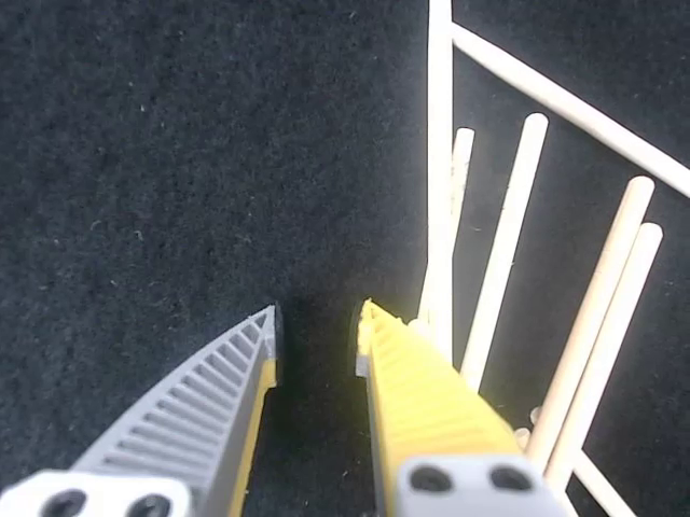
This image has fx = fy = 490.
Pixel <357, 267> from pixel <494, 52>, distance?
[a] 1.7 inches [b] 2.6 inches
b

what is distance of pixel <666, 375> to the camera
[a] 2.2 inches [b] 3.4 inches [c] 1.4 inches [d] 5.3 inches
d

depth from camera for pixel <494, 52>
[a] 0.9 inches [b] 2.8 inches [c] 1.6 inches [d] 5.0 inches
d

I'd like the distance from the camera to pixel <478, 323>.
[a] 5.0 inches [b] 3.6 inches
a

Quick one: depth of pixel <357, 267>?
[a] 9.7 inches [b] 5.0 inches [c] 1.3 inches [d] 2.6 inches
b

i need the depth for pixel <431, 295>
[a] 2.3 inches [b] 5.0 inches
b

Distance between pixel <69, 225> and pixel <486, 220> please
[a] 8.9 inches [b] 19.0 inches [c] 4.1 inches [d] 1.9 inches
c

